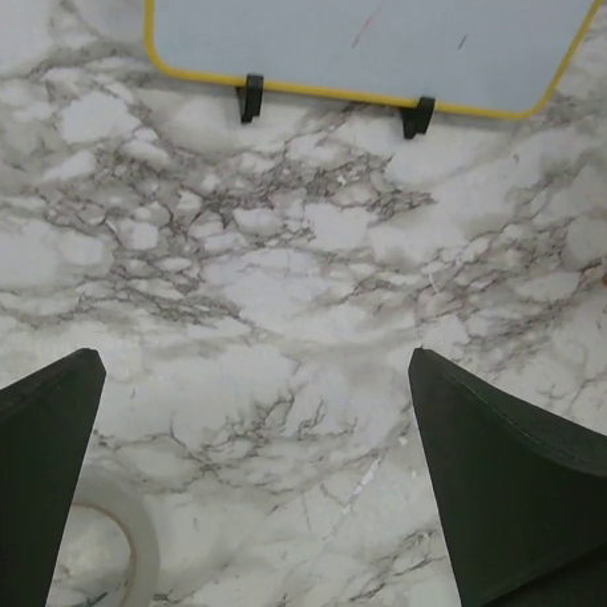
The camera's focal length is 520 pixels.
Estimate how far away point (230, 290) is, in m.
0.406
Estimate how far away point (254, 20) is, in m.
0.378
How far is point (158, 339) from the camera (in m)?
0.386
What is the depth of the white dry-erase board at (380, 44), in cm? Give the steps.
Physical size ≈ 35.0 cm
Endpoints: (146, 44), (577, 44)
Apparent size = 577 - 146 = 431 px
Depth = focal length · physical size / apparent size = 520 · 35.0 / 431 = 42.2 cm
